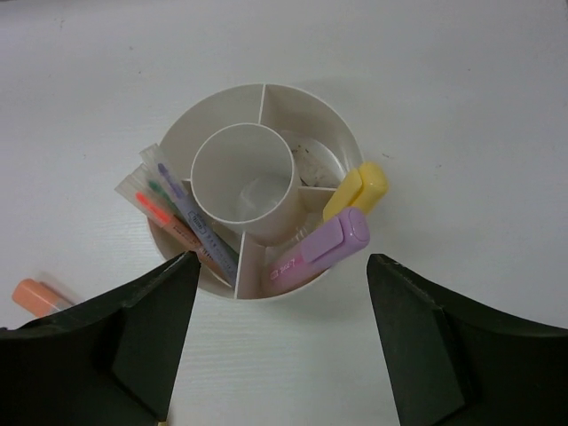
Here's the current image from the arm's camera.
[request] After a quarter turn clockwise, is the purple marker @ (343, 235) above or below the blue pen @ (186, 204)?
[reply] Below
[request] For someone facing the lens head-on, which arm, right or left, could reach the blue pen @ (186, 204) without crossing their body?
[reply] Right
